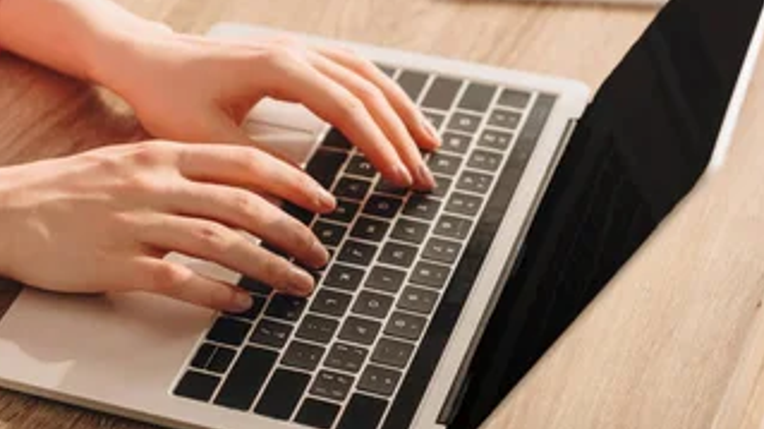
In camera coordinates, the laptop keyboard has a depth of 1.20 m.
